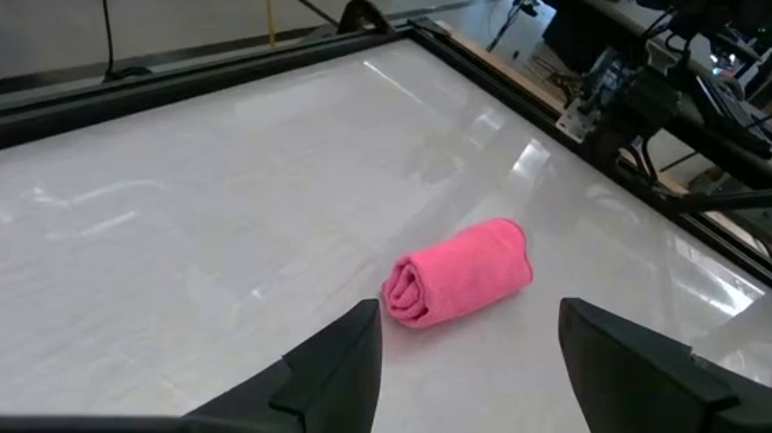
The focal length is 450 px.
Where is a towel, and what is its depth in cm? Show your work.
Location: (456, 276)
Endpoints: (443, 243), (472, 310)
Apparent size = √((472 − 443)² + (310 − 243)²) = 73 px
Physical size ≈ 5.8 cm
Depth = focal length × physical size ÷ apparent size = 450 × 5.8 ÷ 73 = 35.8 cm
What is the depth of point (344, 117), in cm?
49.0
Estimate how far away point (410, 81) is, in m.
0.62
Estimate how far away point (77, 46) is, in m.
1.61
